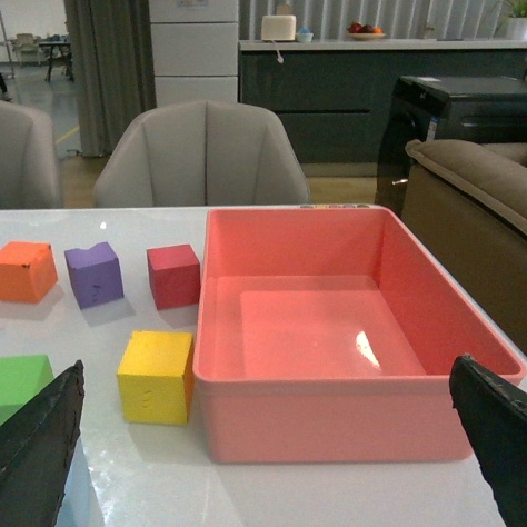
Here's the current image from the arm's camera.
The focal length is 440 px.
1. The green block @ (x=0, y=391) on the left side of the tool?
yes
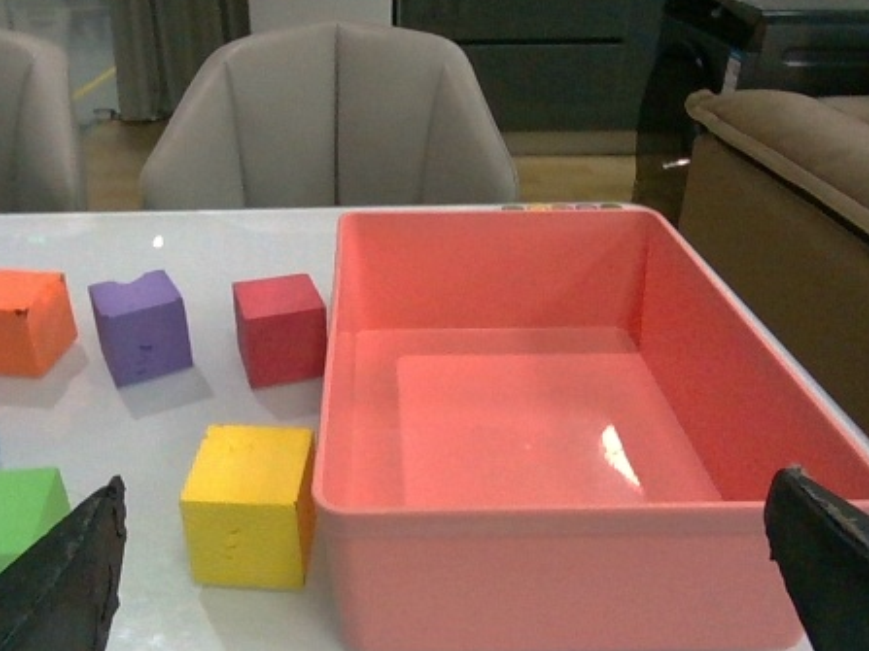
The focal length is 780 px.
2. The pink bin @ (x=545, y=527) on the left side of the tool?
no
